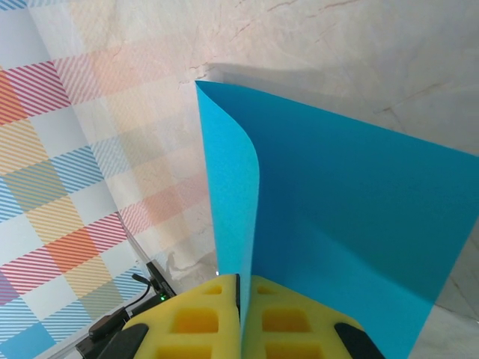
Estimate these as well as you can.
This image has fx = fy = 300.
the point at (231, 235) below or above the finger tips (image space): above
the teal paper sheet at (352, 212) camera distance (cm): 7.9
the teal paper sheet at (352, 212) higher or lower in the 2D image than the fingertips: higher
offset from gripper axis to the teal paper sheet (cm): right by 3.0, then up by 3.0
